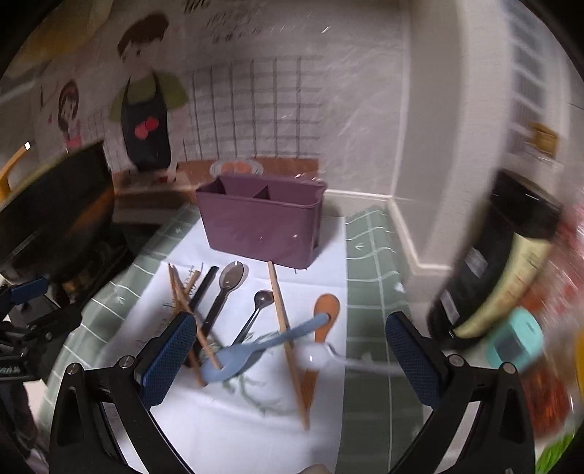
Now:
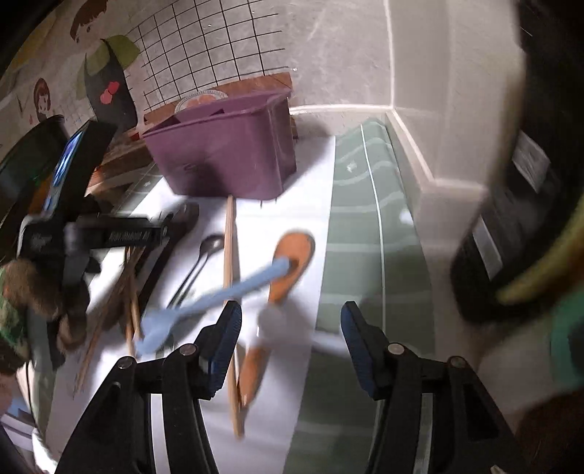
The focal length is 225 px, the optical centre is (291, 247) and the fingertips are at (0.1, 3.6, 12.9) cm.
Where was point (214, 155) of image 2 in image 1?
[265, 230]
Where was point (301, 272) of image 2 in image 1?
[332, 322]
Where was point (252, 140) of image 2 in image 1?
[300, 225]
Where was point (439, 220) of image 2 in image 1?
[420, 289]
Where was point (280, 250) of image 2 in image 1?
[319, 307]
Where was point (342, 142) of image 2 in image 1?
[351, 224]
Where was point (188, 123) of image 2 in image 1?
[245, 199]
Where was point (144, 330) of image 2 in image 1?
[221, 362]
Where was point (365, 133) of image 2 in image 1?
[371, 222]
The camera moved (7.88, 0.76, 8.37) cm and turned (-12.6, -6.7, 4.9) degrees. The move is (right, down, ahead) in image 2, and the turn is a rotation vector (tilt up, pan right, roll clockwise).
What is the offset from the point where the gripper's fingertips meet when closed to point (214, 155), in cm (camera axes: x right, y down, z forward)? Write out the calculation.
Same point in image 1: (265, 230)
Lens distortion: too large to triangulate
Depth by eye ≈ 21.6 cm
Right of the camera ≈ -8.2 cm
Down from the camera ≈ -9.8 cm
From the fingertips = (right, down, depth) - fingertips = (-8.2, -9.8, 21.6) - (0.1, 3.6, 12.9) = (-8.3, -13.4, 8.7) cm
Between the fingers? no
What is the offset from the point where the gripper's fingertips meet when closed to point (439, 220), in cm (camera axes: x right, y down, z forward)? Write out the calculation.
Same point in image 1: (420, 289)
Lens distortion: too large to triangulate
Depth by eye ≈ 16.2 cm
Right of the camera ≈ 12.7 cm
Down from the camera ≈ -2.3 cm
From the fingertips = (right, down, depth) - fingertips = (12.7, -2.3, 16.2) - (0.1, 3.6, 12.9) = (12.6, -5.9, 3.3) cm
Between the fingers? no
